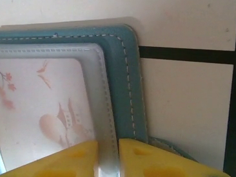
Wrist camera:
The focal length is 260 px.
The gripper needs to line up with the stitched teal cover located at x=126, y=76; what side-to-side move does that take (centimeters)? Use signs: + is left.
-0.5
